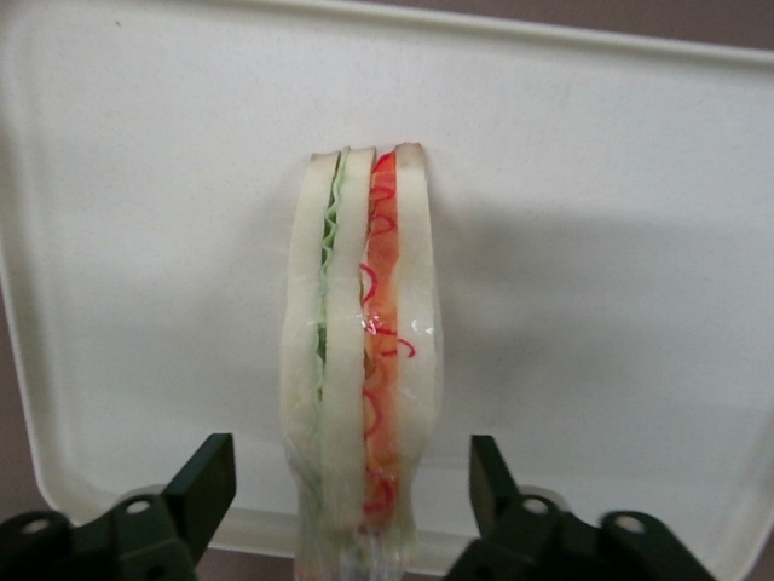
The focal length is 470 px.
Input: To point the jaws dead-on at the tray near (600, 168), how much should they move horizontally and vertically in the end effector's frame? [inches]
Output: right: 3.9 in; up: 3.9 in
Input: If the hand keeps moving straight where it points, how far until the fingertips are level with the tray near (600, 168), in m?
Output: approx. 0.045 m
